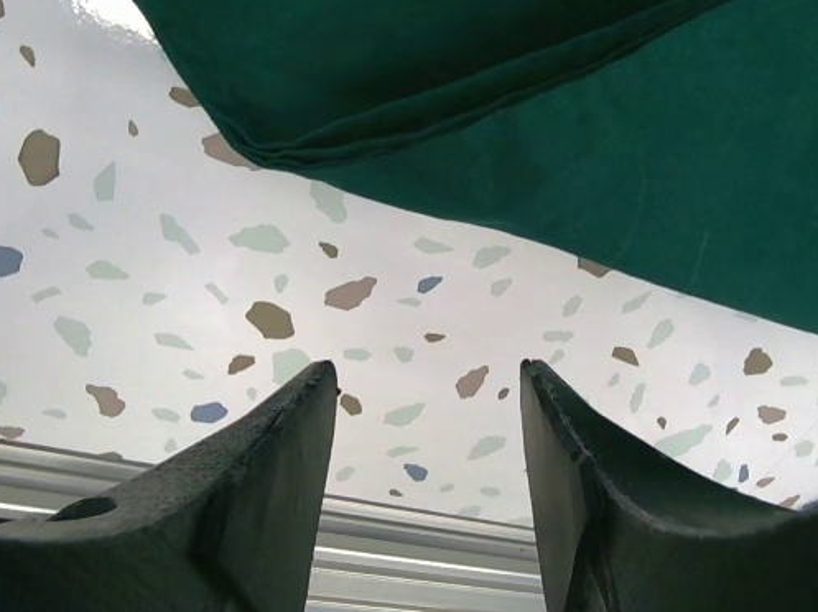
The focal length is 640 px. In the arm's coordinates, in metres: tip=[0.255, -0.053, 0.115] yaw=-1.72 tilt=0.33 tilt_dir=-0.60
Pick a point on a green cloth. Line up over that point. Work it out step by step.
Green cloth: at (379, 56)
Where the gripper would land: (398, 185)
Offset right in the picture ≈ -0.005 m
Offset up in the picture ≈ 0.047 m
Picture right, in the arm's axes = (cos(yaw), sin(yaw)) = (cos(-1.72), sin(-1.72)) = (-0.149, -0.989)
Picture up, in the arm's axes = (-sin(yaw), cos(yaw)) = (0.989, -0.149)
Move = offset right * picture right + offset up * picture up = -0.005 * (-0.149, -0.989) + 0.047 * (0.989, -0.149) = (0.047, -0.002) m
Target = tip + move = (0.255, -0.053) + (0.047, -0.002) = (0.302, -0.055) m
Length of the move = sqrt(0.047^2 + (-0.002)^2) = 0.047 m
Already lined up (within 0.02 m)? 0.047 >= 0.02, so no
